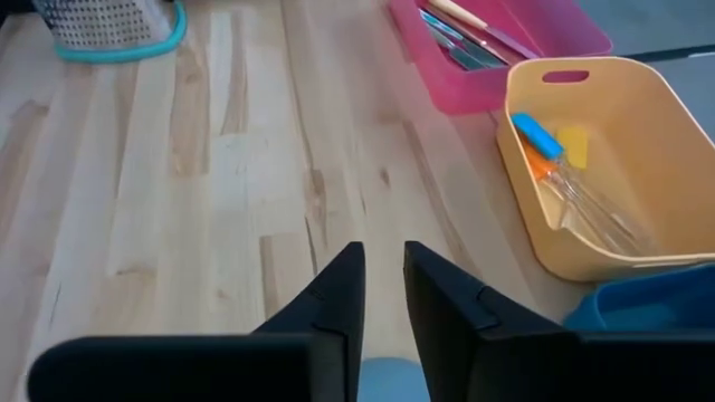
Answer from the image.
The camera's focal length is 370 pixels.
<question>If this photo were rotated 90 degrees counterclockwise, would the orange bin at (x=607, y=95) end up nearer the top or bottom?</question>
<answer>top</answer>
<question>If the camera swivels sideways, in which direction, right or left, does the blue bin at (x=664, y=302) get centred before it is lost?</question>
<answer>right</answer>
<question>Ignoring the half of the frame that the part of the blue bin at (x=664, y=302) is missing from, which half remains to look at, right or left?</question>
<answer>right</answer>
